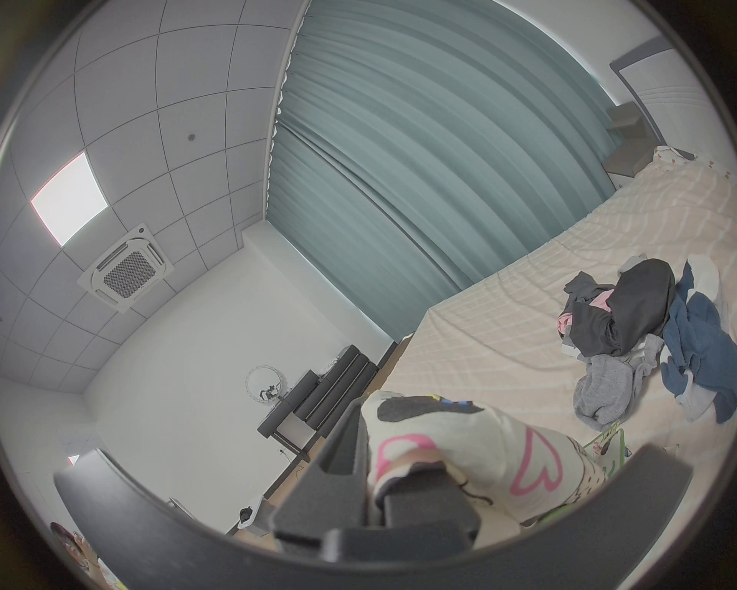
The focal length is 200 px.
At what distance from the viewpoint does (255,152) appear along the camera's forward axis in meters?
1.800

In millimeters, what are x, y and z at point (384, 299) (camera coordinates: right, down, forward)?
(195, 45, 2465)

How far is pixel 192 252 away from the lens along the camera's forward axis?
81.63 inches

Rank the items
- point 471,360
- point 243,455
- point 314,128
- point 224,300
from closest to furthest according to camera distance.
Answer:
point 471,360 → point 314,128 → point 243,455 → point 224,300

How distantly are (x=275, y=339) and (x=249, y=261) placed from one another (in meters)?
1.343

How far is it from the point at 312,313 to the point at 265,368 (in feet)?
3.406

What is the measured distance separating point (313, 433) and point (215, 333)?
1.945 m

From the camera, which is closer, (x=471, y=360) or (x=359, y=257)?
(x=471, y=360)

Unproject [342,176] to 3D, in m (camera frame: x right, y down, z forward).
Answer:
(-0.245, -1.096, 1.656)

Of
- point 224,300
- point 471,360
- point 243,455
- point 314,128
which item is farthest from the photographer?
point 224,300

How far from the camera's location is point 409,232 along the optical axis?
161.2cm

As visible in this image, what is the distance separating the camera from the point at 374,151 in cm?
133.6

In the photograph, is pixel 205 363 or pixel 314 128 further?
pixel 205 363

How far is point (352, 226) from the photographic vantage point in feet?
6.532

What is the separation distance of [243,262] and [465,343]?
3269mm

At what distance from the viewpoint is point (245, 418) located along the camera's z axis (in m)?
2.084

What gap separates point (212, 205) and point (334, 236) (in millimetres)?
1572

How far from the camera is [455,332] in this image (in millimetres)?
1027

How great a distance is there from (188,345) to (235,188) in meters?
2.187

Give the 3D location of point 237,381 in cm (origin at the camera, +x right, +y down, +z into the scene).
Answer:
(-175.4, 115.1, 222.9)

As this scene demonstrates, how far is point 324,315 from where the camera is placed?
2777 millimetres

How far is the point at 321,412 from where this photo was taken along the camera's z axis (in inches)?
88.25

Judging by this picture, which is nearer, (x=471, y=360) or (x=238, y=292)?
(x=471, y=360)
